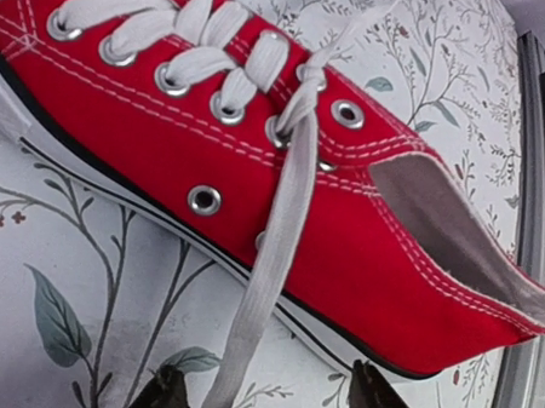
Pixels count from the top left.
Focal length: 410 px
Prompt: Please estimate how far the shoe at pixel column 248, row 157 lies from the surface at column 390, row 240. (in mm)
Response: It's about 44 mm.

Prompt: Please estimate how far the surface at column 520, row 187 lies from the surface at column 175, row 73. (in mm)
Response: It's about 308 mm.

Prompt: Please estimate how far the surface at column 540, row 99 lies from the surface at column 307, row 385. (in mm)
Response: It's about 439 mm.

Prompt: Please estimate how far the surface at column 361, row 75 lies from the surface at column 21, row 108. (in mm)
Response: It's about 181 mm.

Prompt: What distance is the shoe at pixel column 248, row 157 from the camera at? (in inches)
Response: Approximately 3.9 in.

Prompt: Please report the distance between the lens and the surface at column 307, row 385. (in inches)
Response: The depth is 5.7 in.

